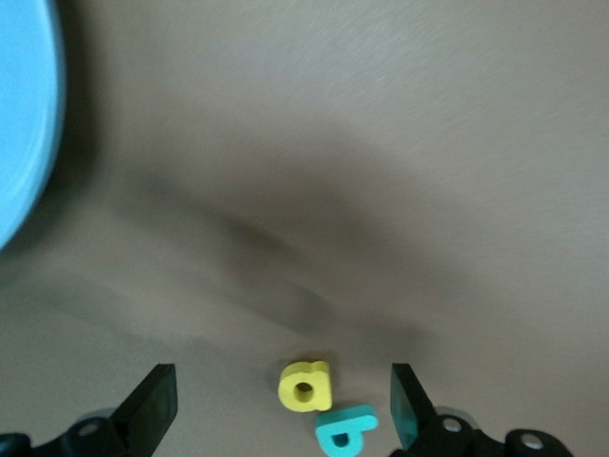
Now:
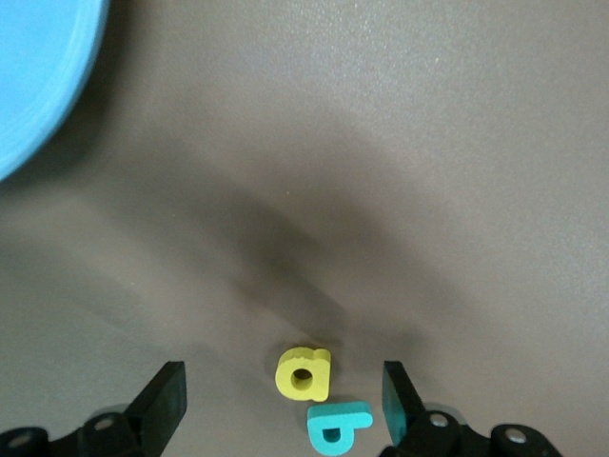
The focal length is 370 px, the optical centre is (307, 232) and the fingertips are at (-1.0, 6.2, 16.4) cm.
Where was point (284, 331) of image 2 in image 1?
[283, 348]
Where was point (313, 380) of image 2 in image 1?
[314, 392]
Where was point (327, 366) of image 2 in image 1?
[326, 377]
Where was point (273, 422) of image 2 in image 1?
[282, 433]
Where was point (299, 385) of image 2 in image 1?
[303, 397]
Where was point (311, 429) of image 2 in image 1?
[320, 437]
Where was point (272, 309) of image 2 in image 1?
[269, 327]
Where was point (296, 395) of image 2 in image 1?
[301, 407]
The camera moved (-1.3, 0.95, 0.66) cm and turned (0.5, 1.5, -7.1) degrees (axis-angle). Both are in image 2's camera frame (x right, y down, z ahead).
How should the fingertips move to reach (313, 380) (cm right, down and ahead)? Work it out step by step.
In image 1: (314, 392)
Lens distortion: small
Without the rotation = (314, 392) rotated by (-0.5, -1.5, 7.1) degrees = (284, 395)
Shift in x = 284 - 313 = -29 px
Pixels from centre = 284 - 307 = -23 px
Depth = (focal length * move right - pixels from centre * move ahead) / shift = (370 * (-1.3) - (-23) * 0.66) / (-29) = (-481 - (-15.18)) / (-29) = -465.82 / (-29) = 16.1 cm
Right of the camera = (x - centre x) * depth / focal length = (313 - 307) * 16.1 / 370 = 0.3 cm
Down from the camera = (y - centre y) * depth / focal length = (380 - 232) * 16.1 / 370 = 6.4 cm
Offset = (right, down, depth) - fingertips = (0.3, 6.4, 16.1) - (-1.0, 6.2, 16.4) = (1.3, 0.2, -0.3) cm
Would closing now pinch that exact spot? yes
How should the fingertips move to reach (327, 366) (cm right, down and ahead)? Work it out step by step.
In image 1: (326, 377)
Lens distortion: small
Without the rotation = (326, 377) rotated by (-0.5, -1.5, 7.1) degrees = (298, 381)
Shift in x = 298 - 327 = -29 px
Pixels from centre = 298 - 307 = -9 px
Depth = (focal length * move right - pixels from centre * move ahead) / shift = (370 * (-1.3) - (-9) * 0.66) / (-29) = (-481 - (-5.94)) / (-29) = -475.06 / (-29) = 16.4 cm
Right of the camera = (x - centre x) * depth / focal length = (327 - 307) * 16.4 / 370 = 0.9 cm
Down from the camera = (y - centre y) * depth / focal length = (366 - 232) * 16.4 / 370 = 5.9 cm
Offset = (right, down, depth) - fingertips = (0.9, 5.9, 16.4) - (-1.0, 6.2, 16.4) = (1.9, -0.3, 0.0) cm
Would closing now pinch that exact spot? yes
